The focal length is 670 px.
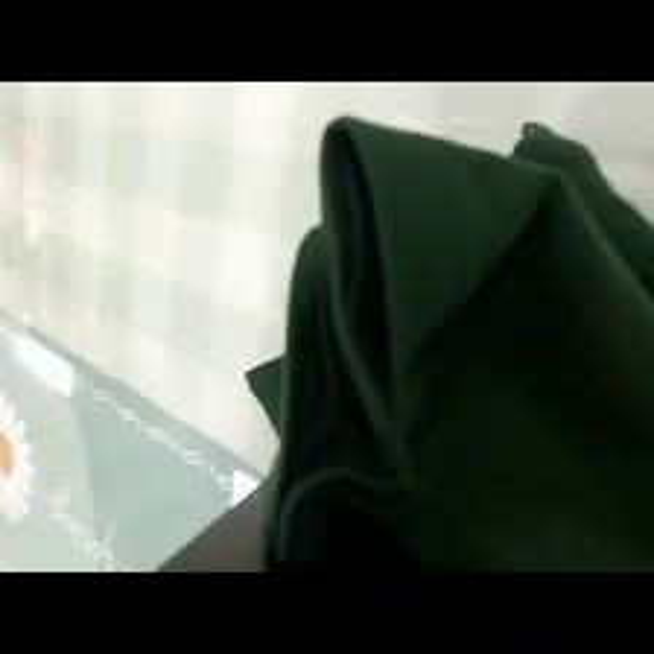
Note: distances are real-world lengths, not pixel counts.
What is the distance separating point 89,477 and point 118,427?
0.07m

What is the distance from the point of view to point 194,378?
1.310 feet

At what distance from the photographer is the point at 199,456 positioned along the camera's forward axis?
16.02 inches

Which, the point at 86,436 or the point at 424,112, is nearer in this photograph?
the point at 424,112

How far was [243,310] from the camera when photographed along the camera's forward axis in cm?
35.5

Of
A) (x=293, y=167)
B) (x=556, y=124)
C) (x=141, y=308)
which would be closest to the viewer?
(x=556, y=124)

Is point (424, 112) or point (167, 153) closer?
point (424, 112)

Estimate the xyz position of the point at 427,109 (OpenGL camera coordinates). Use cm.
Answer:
(5.5, 9.8, -25.8)

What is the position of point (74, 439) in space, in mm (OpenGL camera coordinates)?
(-167, -61, -535)

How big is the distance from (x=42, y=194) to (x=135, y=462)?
0.720ft

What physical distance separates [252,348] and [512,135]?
17.0cm

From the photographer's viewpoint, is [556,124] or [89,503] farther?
[89,503]

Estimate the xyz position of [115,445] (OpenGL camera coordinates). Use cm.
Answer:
(-12.2, -5.9, -48.5)

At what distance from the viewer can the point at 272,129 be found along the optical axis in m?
0.32

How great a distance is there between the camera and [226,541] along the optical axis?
144mm

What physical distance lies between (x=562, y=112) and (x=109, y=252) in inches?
12.24

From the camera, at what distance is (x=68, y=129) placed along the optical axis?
18.33 inches

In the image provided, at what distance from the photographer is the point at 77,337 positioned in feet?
1.66

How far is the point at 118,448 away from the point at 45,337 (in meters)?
0.13

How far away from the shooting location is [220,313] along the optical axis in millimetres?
371

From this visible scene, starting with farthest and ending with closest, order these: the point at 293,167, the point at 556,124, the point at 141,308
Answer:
the point at 141,308
the point at 293,167
the point at 556,124

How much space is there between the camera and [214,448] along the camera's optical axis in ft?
1.29

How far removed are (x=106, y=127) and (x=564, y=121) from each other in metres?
0.30
